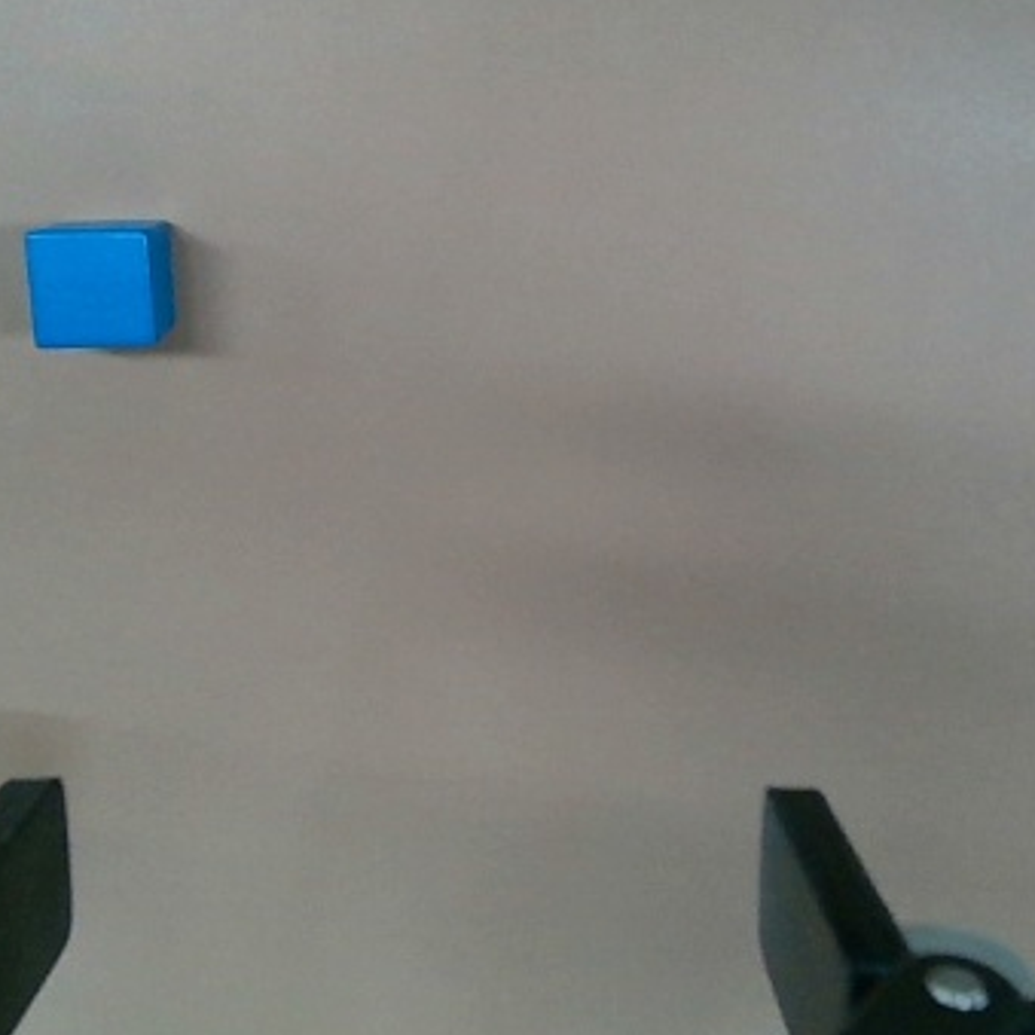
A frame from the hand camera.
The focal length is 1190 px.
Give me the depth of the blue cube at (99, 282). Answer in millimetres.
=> Depth: 484 mm.
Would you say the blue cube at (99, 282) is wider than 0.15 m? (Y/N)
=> N
